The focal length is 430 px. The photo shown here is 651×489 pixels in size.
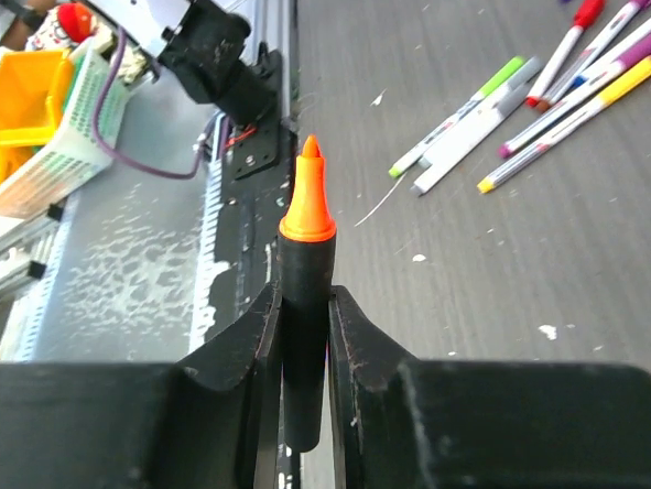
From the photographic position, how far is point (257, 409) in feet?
0.216

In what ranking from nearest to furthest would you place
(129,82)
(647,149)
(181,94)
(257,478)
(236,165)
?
(257,478), (647,149), (236,165), (181,94), (129,82)

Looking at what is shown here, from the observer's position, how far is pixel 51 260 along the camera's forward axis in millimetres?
708

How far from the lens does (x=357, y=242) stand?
1.265ft

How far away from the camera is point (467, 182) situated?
350 millimetres

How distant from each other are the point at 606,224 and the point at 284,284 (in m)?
0.252

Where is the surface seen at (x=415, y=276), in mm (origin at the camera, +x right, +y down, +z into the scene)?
(70, 25, 341)

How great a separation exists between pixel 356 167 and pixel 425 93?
9.7cm

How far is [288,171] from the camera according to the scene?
477mm

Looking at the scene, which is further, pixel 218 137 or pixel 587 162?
pixel 218 137

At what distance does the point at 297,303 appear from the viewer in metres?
0.122

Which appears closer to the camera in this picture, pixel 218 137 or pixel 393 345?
pixel 393 345

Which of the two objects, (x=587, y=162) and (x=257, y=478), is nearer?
(x=257, y=478)

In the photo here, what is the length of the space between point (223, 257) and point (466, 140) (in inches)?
10.80

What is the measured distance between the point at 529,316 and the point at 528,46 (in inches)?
9.33

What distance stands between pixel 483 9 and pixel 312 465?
1.429ft

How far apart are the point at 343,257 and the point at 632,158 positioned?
223 mm

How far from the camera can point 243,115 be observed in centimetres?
51.2

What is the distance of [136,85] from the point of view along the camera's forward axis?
2.675 feet

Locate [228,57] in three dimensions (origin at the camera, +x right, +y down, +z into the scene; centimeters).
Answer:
(-10.2, -19.6, 44.7)

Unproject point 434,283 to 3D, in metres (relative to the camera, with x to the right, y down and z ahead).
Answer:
(0.082, 0.030, 0.330)

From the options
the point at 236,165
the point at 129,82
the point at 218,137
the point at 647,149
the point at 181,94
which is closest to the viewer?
the point at 647,149

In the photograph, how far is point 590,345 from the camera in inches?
10.27
